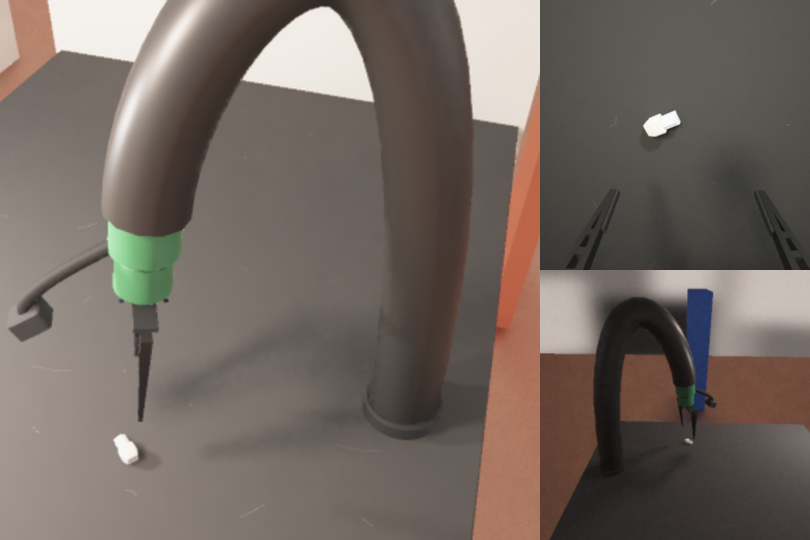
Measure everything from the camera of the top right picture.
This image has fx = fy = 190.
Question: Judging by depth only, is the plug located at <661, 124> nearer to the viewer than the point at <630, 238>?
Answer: Yep.

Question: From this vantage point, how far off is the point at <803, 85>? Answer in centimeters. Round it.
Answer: 16 cm from the camera.

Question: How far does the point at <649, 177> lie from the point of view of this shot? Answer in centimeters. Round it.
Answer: Looks like 22 cm.

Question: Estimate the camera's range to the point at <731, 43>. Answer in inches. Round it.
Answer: Close to 6 in.

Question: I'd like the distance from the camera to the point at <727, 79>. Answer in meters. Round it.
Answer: The point at <727, 79> sits about 0.16 m away.

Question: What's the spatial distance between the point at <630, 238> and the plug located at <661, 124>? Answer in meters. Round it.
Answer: Around 0.19 m.

